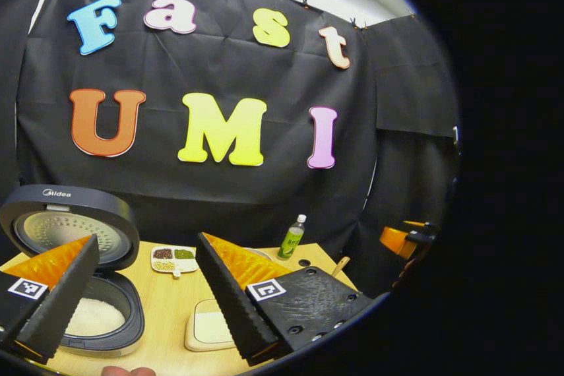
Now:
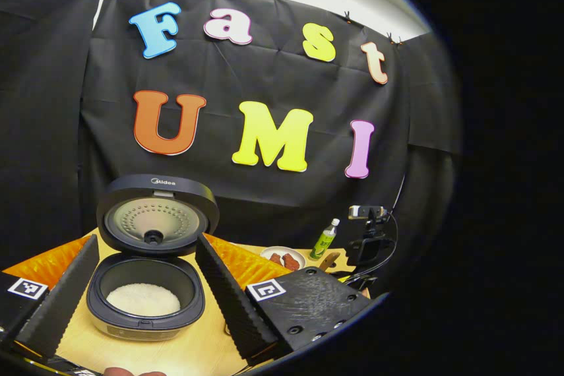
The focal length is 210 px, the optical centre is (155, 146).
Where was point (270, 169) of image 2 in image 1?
[222, 165]
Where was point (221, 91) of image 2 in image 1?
[163, 84]
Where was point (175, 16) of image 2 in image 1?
[115, 9]
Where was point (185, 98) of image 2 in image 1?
[123, 94]
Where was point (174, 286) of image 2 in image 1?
[115, 302]
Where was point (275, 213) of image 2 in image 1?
[233, 211]
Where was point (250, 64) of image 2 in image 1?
[194, 54]
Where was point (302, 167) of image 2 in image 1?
[258, 161]
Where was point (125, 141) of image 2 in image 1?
[63, 144]
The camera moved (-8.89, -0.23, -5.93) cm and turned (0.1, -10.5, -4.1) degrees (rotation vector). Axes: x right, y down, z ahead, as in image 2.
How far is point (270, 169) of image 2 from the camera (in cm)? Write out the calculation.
Same point in image 1: (222, 165)
Lens distortion: too large to triangulate
Estimated depth ~ 75.7 cm
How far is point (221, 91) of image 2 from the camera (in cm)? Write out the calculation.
Same point in image 1: (163, 84)
Lens distortion: too large to triangulate
Estimated depth ~ 81.7 cm
